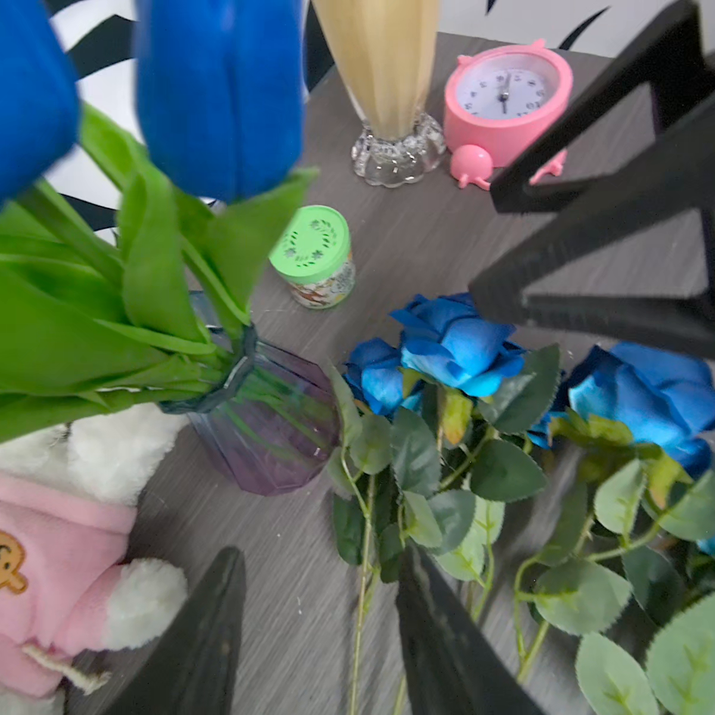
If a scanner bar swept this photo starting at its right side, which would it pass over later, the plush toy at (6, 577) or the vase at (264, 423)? the plush toy
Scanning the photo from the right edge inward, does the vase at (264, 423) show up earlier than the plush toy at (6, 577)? yes
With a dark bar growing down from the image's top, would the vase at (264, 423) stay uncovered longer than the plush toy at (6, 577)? no
